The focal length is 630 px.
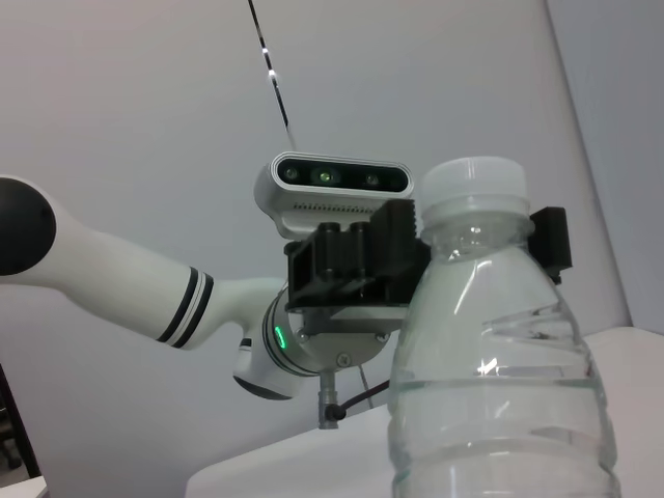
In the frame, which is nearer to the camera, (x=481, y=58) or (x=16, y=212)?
(x=16, y=212)

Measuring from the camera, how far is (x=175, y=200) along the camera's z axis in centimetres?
75.1

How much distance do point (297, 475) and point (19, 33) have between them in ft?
1.86

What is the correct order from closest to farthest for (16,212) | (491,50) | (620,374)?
1. (16,212)
2. (620,374)
3. (491,50)

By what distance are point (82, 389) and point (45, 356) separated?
57mm

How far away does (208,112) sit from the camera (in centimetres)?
75.1

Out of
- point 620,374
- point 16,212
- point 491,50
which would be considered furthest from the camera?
point 491,50

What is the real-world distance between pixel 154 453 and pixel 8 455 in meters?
1.82

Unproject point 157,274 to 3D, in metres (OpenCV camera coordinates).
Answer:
(-0.121, 0.016, 0.420)

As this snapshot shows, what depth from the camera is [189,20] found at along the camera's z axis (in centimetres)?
74.1

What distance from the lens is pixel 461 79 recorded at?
78.6 centimetres

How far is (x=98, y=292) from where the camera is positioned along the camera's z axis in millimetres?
403

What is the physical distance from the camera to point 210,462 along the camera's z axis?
78.1 centimetres

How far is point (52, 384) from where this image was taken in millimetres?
736

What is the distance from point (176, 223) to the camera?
2.471 ft

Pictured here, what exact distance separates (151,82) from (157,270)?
15.23 inches

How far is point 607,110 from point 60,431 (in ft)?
2.42

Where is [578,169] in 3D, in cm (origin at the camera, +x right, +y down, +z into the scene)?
(30.5, -10.3, 80.5)

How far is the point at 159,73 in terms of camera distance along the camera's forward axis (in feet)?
2.41

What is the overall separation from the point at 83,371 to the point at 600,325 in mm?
649

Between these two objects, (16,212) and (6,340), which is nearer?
(16,212)

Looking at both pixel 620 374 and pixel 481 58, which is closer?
pixel 620 374

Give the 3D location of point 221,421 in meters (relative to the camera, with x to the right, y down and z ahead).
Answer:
(-0.145, 0.212, 0.781)
